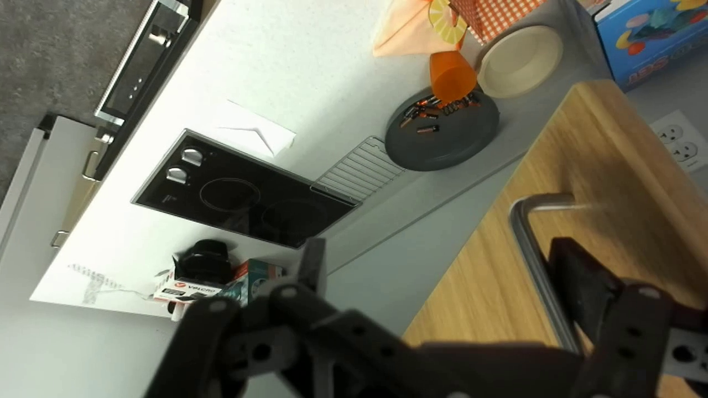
Operator: what's the real distance the spot at pixel (160, 304) to the worktop at (310, 66)
[centimetres] Number only.
Robot: 124.3
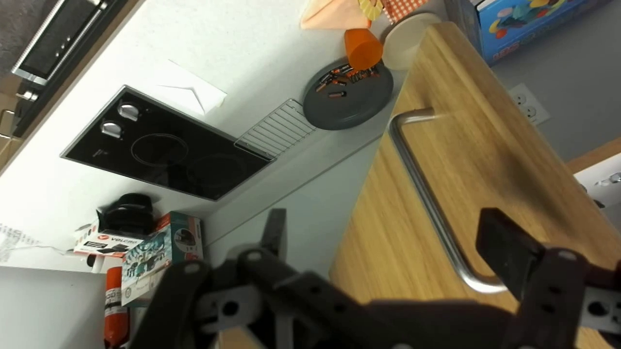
Operator: what's the real distance the spot at pixel (268, 35) to the spot at pixel (307, 21)
[centimetres] Number only.
Robot: 9.0
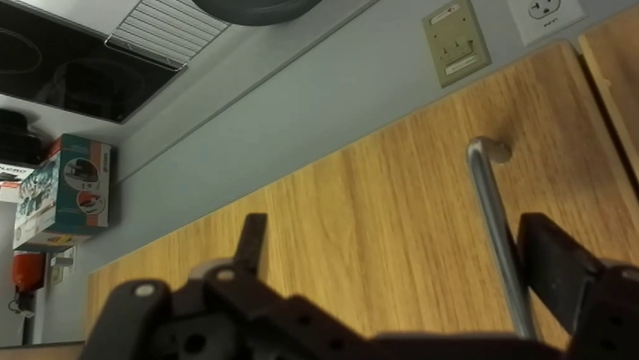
Operator: what's the real distance the spot at pixel (78, 189) to the cabinet door at (368, 194)
[centimetres] Number only.
Robot: 117.4
